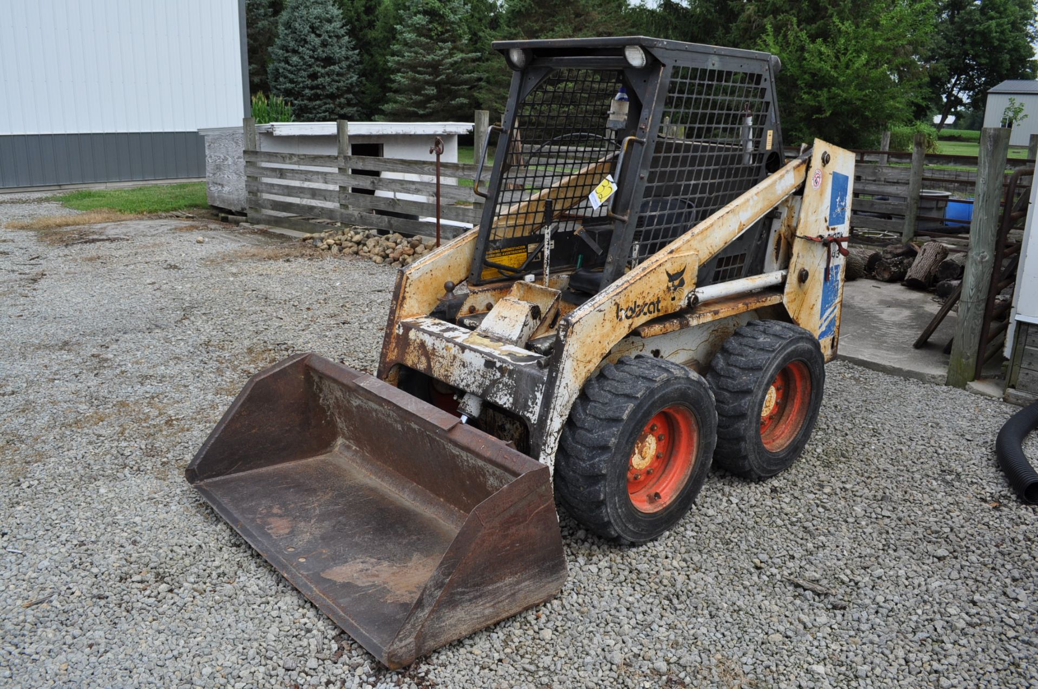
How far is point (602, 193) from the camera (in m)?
4.031
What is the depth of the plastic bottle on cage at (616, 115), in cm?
447.7
